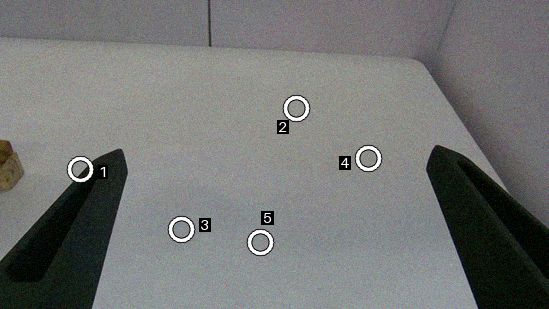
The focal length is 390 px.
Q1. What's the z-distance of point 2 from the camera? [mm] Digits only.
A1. 533

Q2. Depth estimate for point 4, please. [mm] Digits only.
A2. 451

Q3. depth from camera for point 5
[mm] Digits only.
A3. 339

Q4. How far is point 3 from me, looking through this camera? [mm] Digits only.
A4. 342

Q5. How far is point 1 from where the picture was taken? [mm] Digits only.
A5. 397

